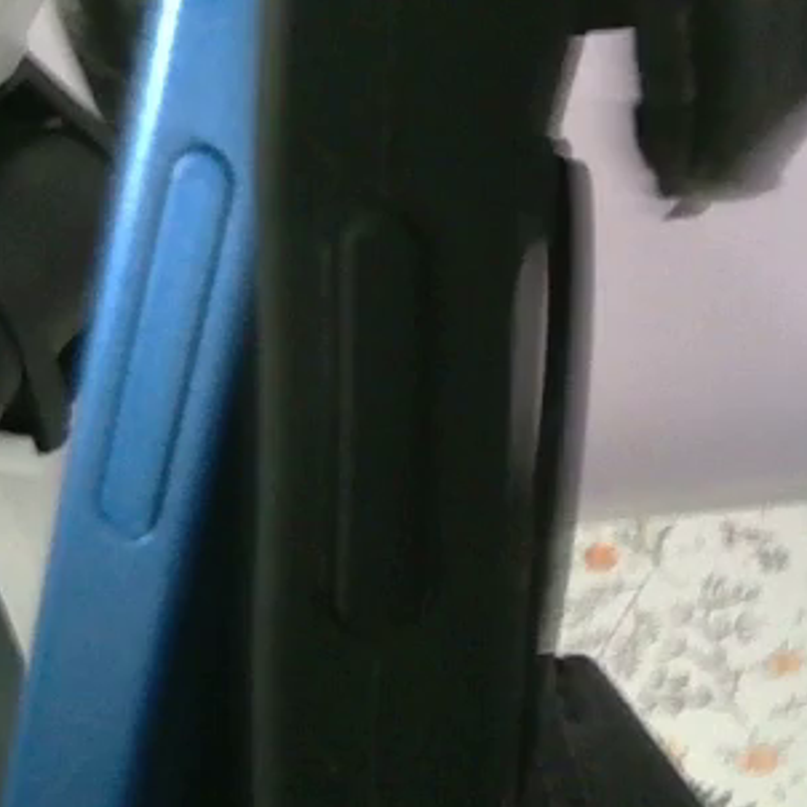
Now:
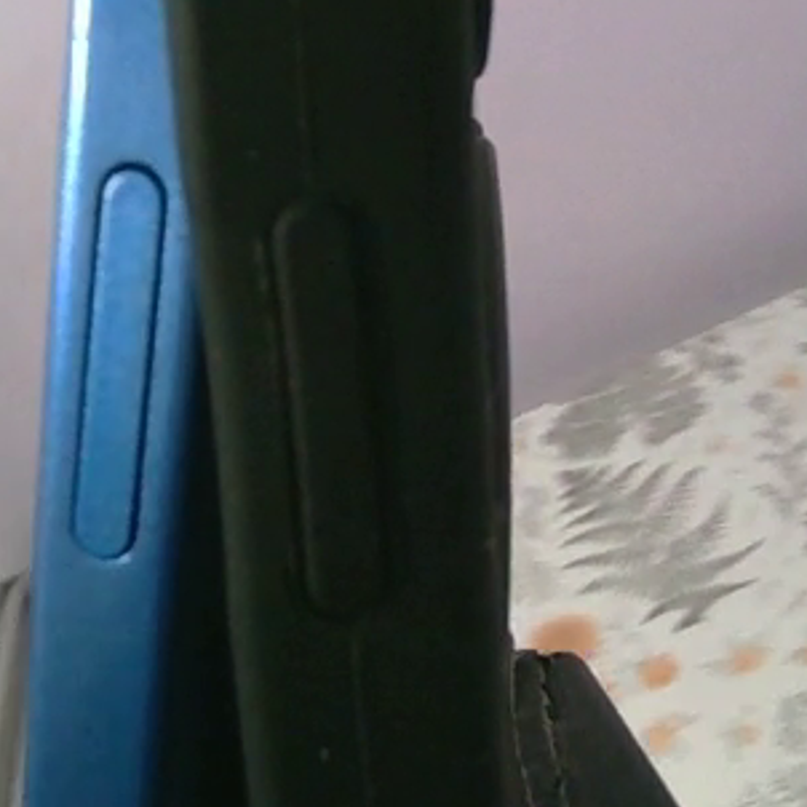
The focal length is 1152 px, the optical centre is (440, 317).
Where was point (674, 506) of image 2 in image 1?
out of view
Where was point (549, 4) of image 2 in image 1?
out of view
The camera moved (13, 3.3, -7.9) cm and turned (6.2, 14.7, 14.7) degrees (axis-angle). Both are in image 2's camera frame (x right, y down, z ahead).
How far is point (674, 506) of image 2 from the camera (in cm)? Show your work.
Same point in image 1: out of view, so can't triangulate
Estimated depth ≈ 65.7 cm
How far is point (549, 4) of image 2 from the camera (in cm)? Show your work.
Same point in image 1: out of view, so can't triangulate
Estimated depth ≈ 71.7 cm
